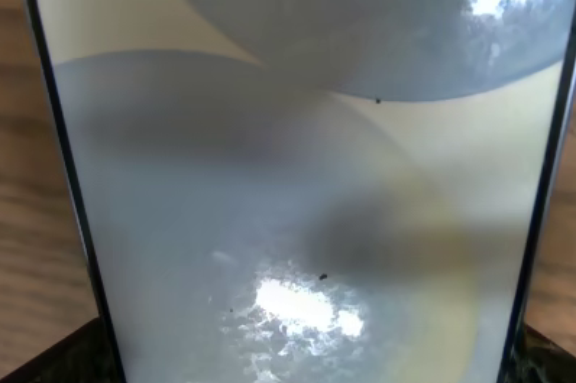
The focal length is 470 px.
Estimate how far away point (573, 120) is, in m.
0.080
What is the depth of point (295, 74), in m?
0.062
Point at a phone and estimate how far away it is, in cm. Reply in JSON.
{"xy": [310, 72], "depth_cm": 6.2}
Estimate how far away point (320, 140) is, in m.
0.066
